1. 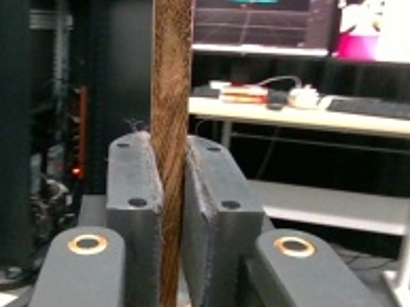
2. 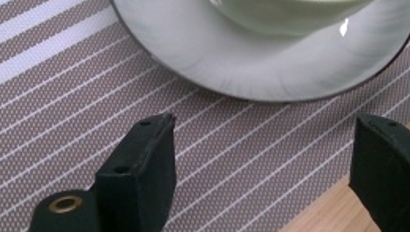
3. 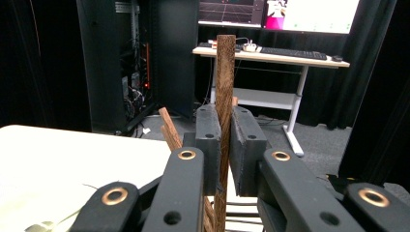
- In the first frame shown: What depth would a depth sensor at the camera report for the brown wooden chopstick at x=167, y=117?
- 0.1 meters
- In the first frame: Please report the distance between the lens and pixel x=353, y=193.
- 1.9 meters
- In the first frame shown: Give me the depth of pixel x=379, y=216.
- 1.9 meters
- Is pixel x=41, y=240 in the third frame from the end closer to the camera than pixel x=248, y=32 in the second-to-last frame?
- No
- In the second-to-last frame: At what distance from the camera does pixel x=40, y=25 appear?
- 0.2 meters
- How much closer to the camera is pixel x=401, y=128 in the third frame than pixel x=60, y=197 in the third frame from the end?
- 0.9 meters
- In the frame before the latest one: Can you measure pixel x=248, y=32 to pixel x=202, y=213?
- 0.1 meters
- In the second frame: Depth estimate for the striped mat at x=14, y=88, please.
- 0.2 meters
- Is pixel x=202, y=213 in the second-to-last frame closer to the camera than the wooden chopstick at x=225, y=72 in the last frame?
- No
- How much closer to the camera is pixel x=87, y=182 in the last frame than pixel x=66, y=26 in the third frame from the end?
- 1.5 meters
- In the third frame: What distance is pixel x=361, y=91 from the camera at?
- 1.9 meters
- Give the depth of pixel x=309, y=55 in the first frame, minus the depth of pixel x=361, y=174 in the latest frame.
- 0.5 meters
